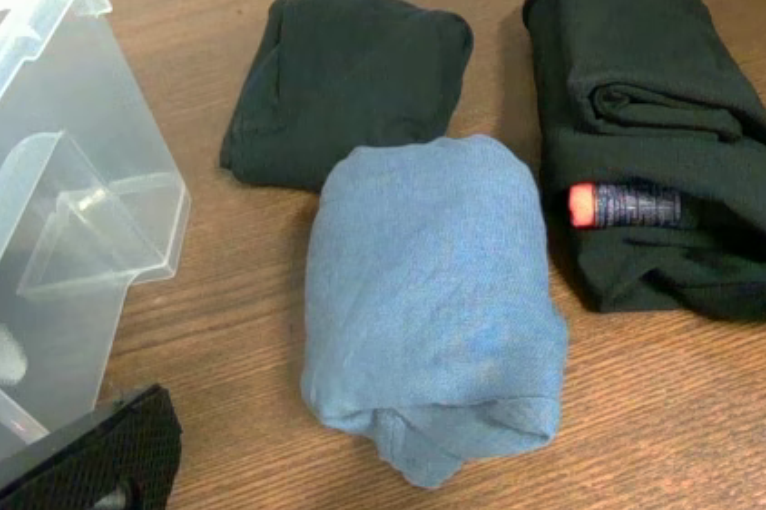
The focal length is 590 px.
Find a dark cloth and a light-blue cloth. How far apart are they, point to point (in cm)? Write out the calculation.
Dark cloth: pixel (652, 113), depth ~ 25.9 cm
Light-blue cloth: pixel (434, 356), depth ~ 18.3 cm
Offset in the image plane ~ 12.8 cm
Depth offset = 25.9 - 18.3 = 7.6 cm
Total distance = sqrt(offset in the image plane**2 + depth offset**2) = sqrt(12.8**2 + 7.6**2) = 14.9 cm
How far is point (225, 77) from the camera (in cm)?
40.6
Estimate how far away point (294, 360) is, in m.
0.253
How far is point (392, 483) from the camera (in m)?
0.214
